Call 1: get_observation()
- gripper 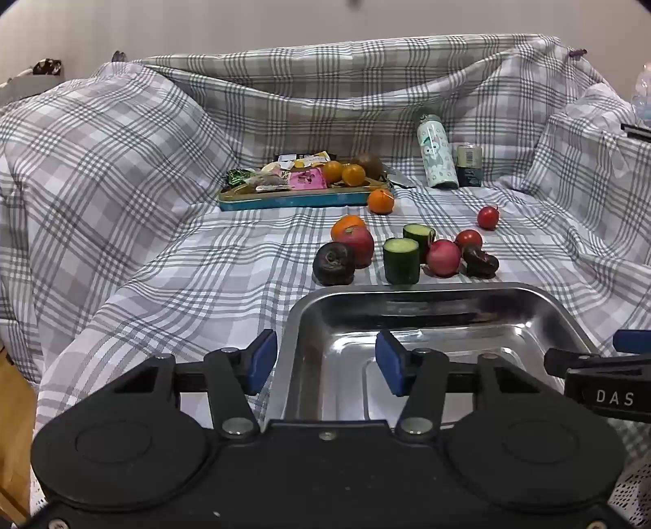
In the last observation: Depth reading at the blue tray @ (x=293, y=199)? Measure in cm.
Measured from the camera, the blue tray @ (x=293, y=199) is 48.6 cm away.
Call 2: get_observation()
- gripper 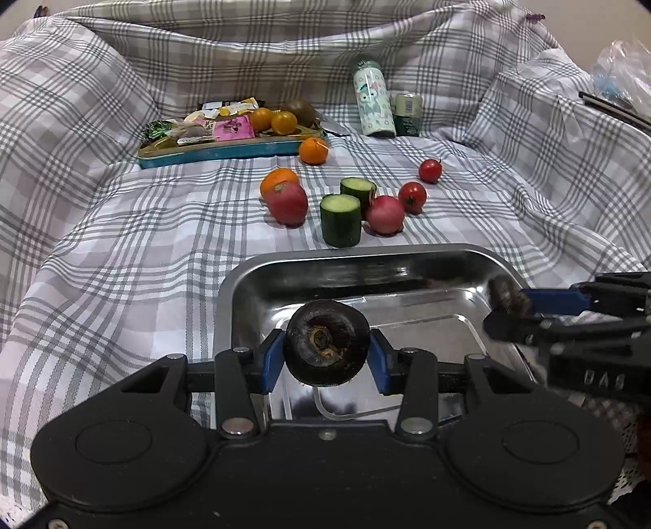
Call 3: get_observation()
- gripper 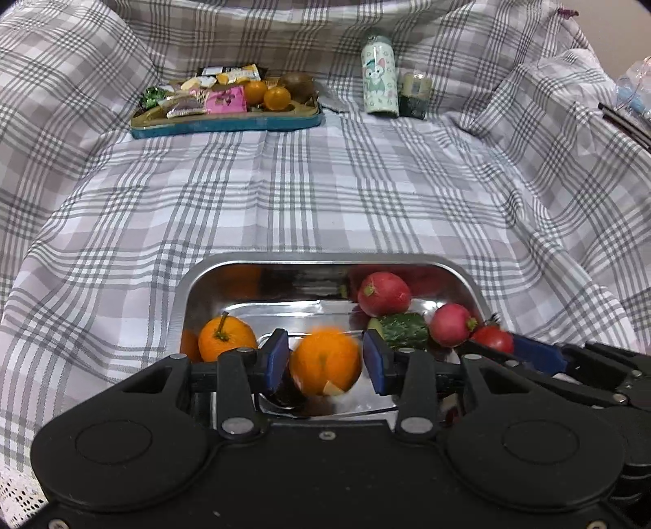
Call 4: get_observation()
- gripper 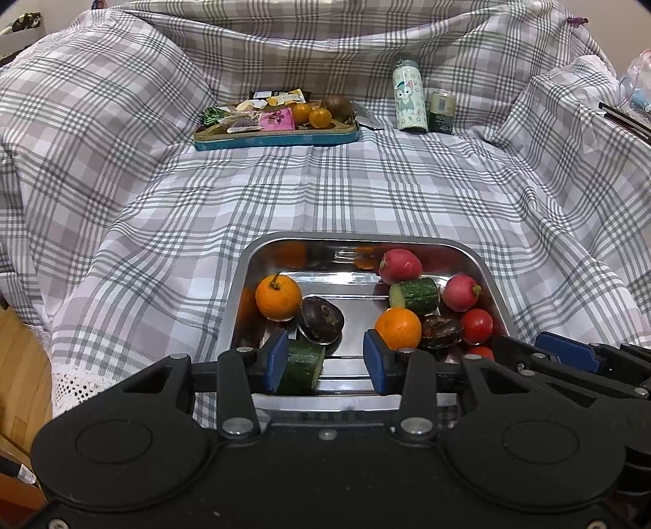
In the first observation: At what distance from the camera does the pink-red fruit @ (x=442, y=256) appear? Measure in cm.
The camera is separated from the pink-red fruit @ (x=442, y=256) by 29.6 cm.
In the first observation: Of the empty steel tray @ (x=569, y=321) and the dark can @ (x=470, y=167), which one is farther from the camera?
Between the dark can @ (x=470, y=167) and the empty steel tray @ (x=569, y=321), the more distant from the lens is the dark can.
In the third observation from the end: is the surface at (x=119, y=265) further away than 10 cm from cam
Yes
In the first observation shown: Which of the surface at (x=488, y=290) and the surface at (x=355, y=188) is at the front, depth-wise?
Of the surface at (x=488, y=290) and the surface at (x=355, y=188), the one in front from the camera's view is the surface at (x=488, y=290).
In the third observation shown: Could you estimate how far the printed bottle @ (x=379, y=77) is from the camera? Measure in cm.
The picture puts the printed bottle @ (x=379, y=77) at a depth of 47.5 cm.
